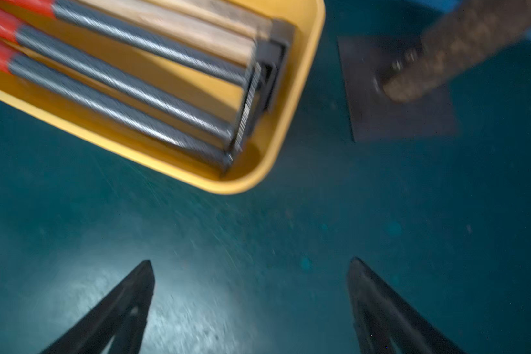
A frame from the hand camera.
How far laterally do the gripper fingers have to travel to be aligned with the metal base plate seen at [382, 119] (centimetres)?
17.9 cm to the right
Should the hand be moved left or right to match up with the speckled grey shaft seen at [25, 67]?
Left
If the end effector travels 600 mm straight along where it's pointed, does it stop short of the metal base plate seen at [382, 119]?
No
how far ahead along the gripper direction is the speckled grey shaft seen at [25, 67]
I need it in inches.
~6.2 in
